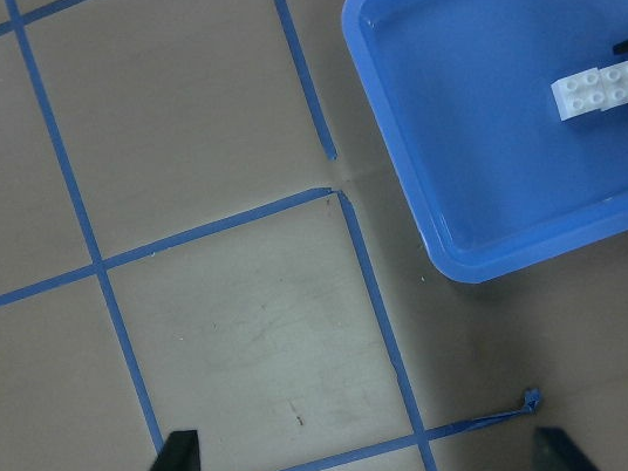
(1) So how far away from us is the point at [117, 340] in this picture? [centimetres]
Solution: 52.2 centimetres.
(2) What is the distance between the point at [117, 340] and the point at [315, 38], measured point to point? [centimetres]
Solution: 33.6 centimetres.
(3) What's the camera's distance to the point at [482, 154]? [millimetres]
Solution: 468 millimetres.
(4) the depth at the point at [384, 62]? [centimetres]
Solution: 47.3 centimetres.
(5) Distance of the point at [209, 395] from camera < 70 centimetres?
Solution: Yes.
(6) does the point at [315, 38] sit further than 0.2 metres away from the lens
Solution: Yes.
